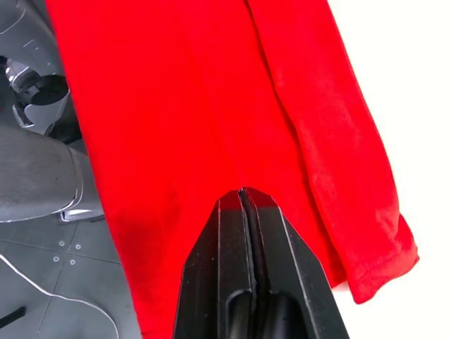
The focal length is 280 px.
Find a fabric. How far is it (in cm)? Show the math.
Location: (205, 99)
Endpoints: (96, 181), (366, 106)
Size in the image = √((366 − 96)² + (181 − 106)²) = 280 px
Physical size ≈ 18.8 cm
Distance from the camera = focal length × physical size ÷ size in the image = 280 × 18.8 ÷ 280 = 18.8 cm
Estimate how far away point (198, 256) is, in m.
0.064
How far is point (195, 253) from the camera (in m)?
0.065
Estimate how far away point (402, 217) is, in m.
0.183
